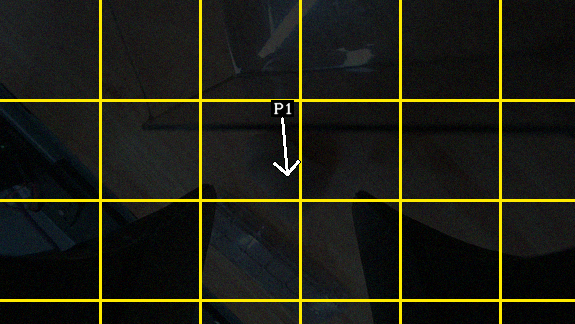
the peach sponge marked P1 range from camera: 16.2 centimetres
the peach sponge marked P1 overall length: 5.5 centimetres
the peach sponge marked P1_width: 3.1 centimetres
